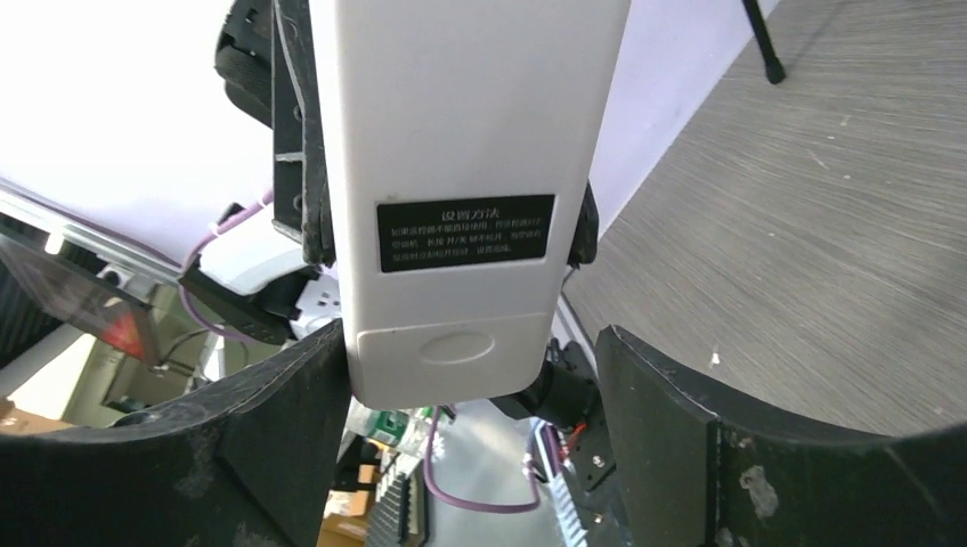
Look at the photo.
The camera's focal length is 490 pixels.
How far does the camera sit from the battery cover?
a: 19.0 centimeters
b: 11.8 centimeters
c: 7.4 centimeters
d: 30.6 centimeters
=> b
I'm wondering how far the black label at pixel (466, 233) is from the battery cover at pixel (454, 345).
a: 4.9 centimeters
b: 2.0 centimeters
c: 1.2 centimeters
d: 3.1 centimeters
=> d
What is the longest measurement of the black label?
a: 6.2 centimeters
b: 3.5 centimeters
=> b
